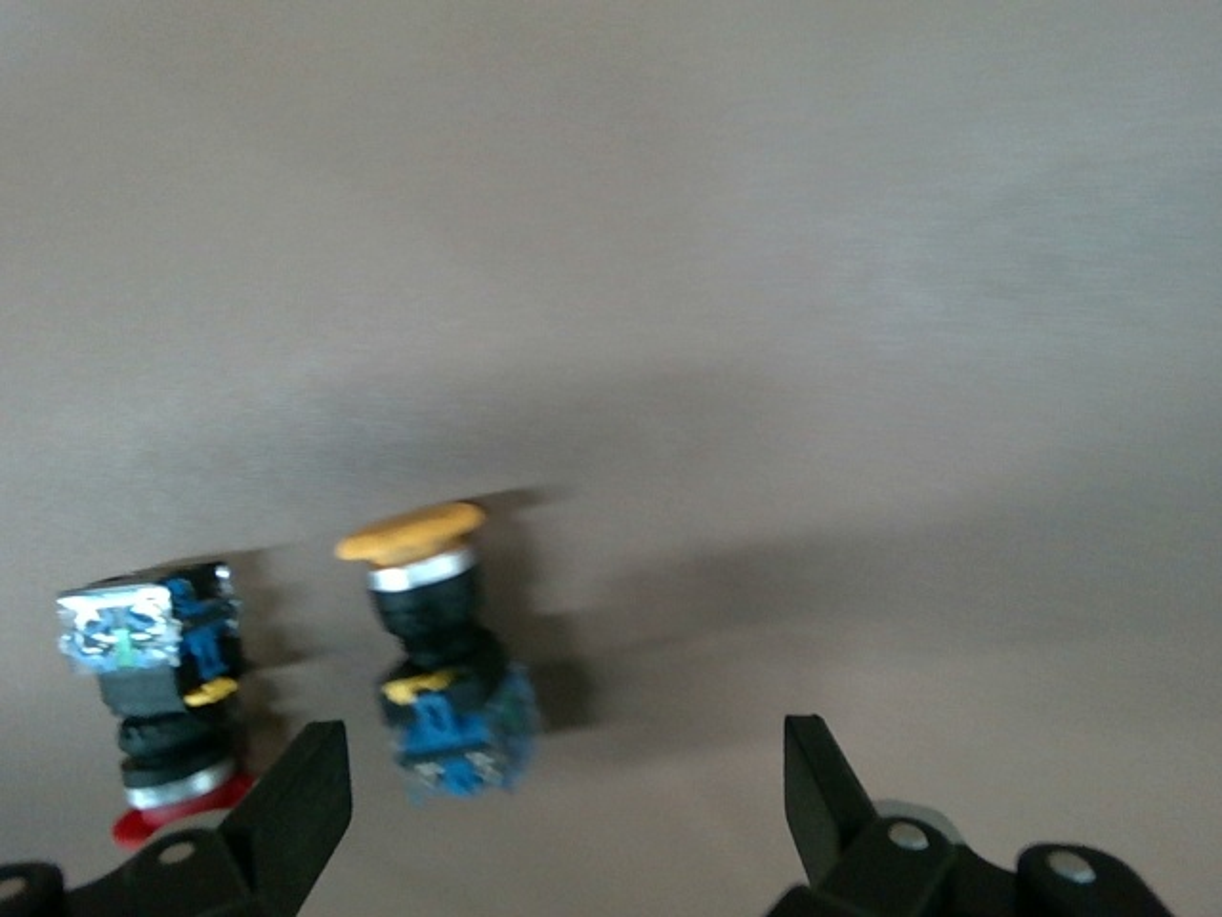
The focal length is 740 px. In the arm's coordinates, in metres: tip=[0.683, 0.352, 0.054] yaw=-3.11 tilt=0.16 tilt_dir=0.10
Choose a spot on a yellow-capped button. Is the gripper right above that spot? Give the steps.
Yellow-capped button: pixel (413, 535)
Spot straight below the gripper: (608, 639)
Gap right in the picture: about -0.047 m
Gap up in the picture: about 0.036 m
Picture right, in the arm's axes = (cos(yaw), sin(yaw)) = (cos(-3.11), sin(-3.11)) = (-1.000, -0.032)
Picture up, in the arm's axes = (-sin(yaw), cos(yaw)) = (0.032, -1.000)
Move = gap right * picture right + gap up * picture up = -0.047 * (-1.000, -0.032) + 0.036 * (0.032, -1.000) = (0.048, -0.034) m
Goal = tip + move = (0.683, 0.352) + (0.048, -0.034) = (0.731, 0.318) m
Distance to move = sqrt(0.048^2 + (-0.034)^2) = 0.059 m
Lined up (within 0.02 m)? 0.059 >= 0.02, so no
